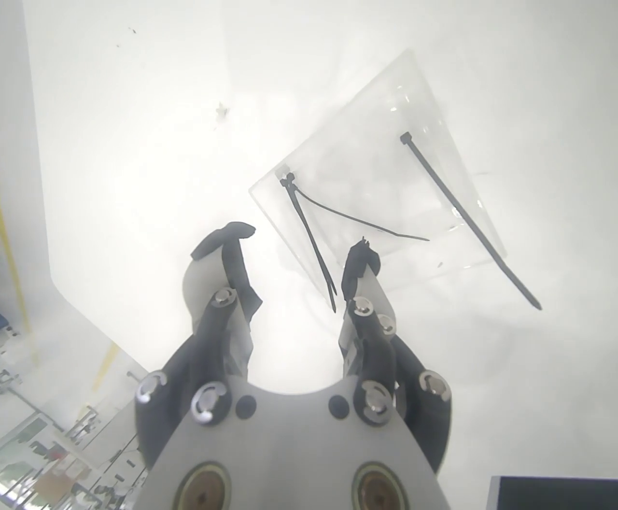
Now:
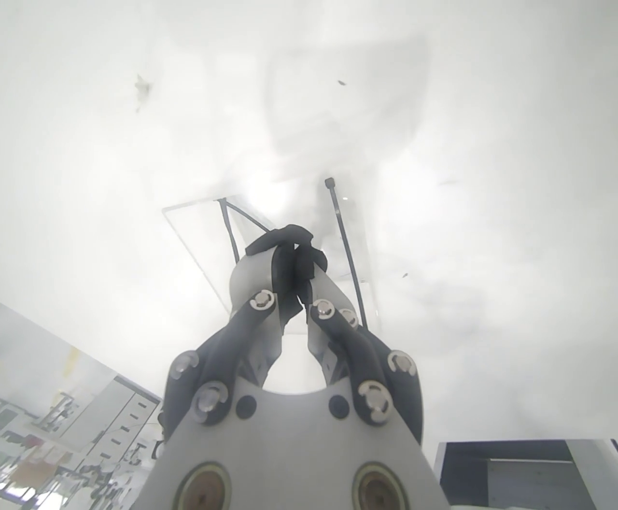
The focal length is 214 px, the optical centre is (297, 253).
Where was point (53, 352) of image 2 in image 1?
[86, 364]
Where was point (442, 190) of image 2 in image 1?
[476, 181]
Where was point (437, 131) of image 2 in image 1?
[469, 129]
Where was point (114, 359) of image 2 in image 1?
[151, 360]
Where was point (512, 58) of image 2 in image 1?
[532, 65]
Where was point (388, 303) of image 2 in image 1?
[426, 296]
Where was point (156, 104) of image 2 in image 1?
[230, 123]
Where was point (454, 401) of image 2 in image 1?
[504, 417]
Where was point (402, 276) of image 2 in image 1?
[440, 267]
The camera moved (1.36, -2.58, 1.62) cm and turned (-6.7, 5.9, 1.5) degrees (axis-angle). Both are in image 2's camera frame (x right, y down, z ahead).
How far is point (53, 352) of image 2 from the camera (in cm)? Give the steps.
In image 1: (86, 364)
Lens distortion: small
With the camera's turn undone = (86, 364) rotated by (6.7, -5.9, -1.5) degrees = (55, 350)
Parallax in x = 55 - 53 = 2 px, too small to triangulate
Estimated depth ≈ 281.6 cm
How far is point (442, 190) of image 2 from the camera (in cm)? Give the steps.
In image 1: (476, 181)
Lens distortion: small
With the camera's turn undone = (476, 181) rotated by (6.7, -5.9, -1.5) degrees = (446, 154)
Parallax in y = 154 - 190 = -36 px
Pixels from centre = 154 - 253 = -99 px
Depth = (focal length × move down - pixels from centre × move ahead) / parallax = (214 × (-2.58) - (-99) × 1.62) / (-36) = (-552.12 - (-160.38)) / (-36) = -391.74 / (-36) = 10.9 cm
